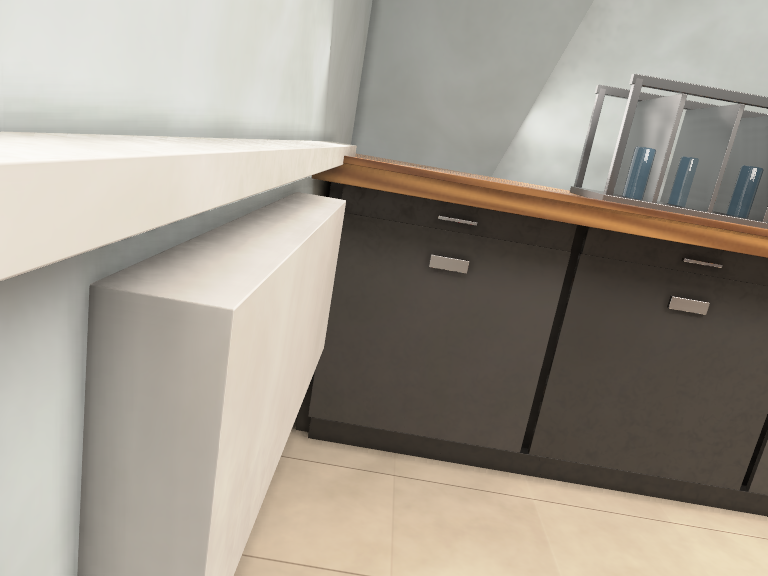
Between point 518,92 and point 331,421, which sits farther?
point 518,92

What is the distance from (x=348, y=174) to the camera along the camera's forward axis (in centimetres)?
155.3

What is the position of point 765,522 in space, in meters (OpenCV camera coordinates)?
(1.281, 0.788, 1.925)

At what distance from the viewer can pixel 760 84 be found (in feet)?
7.958

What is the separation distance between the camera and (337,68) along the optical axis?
1.701 meters

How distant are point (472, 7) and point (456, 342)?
1458mm

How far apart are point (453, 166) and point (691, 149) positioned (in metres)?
0.945

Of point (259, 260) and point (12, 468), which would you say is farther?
point (259, 260)

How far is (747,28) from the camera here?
7.792 ft

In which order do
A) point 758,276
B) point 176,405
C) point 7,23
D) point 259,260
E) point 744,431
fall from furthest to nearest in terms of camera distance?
point 744,431, point 758,276, point 259,260, point 176,405, point 7,23

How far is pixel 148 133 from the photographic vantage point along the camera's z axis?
529 mm

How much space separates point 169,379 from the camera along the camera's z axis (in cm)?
48.7

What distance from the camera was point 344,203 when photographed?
133.5 centimetres

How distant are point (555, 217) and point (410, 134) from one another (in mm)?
1134

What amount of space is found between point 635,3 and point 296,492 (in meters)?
2.300

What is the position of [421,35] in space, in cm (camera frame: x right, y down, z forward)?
(15.9, -106.8, 242.5)

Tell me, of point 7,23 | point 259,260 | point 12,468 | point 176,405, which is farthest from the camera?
point 259,260

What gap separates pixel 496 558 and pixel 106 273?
137.4cm

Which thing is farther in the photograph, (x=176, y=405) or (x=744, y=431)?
(x=744, y=431)

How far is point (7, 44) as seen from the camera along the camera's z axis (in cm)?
32.9

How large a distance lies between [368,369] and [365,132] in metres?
1.154

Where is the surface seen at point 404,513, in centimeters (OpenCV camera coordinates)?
(5.9, 64.7, 164.4)

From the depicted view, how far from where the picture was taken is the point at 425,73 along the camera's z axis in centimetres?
246.2
